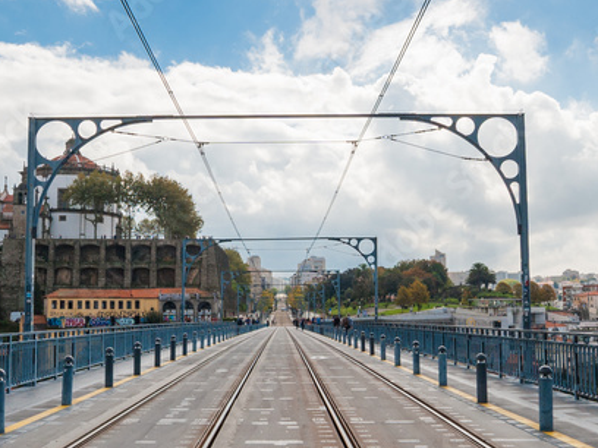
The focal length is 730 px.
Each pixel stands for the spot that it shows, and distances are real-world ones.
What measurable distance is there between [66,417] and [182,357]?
1942cm

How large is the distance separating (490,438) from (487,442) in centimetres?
40

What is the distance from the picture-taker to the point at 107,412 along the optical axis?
1289 centimetres

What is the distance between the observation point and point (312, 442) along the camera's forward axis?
9.96m

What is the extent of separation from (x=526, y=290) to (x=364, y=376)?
17.1ft

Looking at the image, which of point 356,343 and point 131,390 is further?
point 356,343

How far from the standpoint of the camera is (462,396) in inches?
605

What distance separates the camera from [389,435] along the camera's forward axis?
34.5ft

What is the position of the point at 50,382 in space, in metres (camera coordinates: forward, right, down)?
(18.06, -6.23, 4.03)

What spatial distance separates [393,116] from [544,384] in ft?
34.7

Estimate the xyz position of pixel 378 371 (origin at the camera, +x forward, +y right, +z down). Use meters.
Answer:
(23.20, 2.52, 4.74)

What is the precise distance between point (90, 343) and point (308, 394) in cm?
920

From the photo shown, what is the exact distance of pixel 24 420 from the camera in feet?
38.2

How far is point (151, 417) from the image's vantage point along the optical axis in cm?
1233

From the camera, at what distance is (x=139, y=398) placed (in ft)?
49.2

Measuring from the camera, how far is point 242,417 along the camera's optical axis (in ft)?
41.1

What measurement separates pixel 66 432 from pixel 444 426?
5.69 meters

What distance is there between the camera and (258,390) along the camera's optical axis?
1759 cm

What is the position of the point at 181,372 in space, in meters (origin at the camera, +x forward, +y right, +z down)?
(22.68, -3.70, 4.71)
